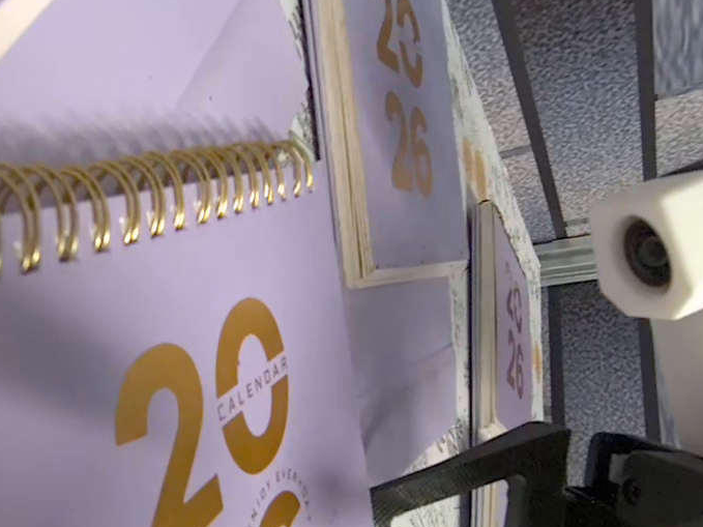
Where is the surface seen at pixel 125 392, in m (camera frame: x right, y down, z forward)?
(-0.036, 0.019, 0.107)

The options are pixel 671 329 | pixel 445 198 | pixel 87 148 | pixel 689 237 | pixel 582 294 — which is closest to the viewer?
pixel 87 148

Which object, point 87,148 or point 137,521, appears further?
point 87,148

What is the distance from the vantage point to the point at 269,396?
0.157 meters

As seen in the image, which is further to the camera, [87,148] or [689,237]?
[689,237]

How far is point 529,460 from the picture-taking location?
24.0 centimetres

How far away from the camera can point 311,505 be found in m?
0.175

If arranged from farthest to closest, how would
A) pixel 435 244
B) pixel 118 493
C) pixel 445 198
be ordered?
pixel 445 198
pixel 435 244
pixel 118 493

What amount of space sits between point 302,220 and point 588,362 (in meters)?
0.709

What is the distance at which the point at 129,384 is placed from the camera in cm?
10.8

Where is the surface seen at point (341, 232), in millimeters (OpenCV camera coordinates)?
(-6, -9, 247)

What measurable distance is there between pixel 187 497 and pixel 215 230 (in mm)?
51

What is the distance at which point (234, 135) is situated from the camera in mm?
186

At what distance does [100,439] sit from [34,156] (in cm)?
4.8

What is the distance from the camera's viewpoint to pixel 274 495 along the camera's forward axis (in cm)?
15.5

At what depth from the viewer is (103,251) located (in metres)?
0.105

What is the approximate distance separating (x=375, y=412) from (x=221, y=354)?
0.462ft

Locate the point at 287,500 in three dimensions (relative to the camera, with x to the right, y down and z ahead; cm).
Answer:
(-1.5, 5.3, 16.1)

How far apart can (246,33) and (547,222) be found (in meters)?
0.664

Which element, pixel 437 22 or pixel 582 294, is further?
pixel 582 294

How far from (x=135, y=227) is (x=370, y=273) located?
141 millimetres

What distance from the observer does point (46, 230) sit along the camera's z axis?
0.094 metres

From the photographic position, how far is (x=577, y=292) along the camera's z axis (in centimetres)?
87.2
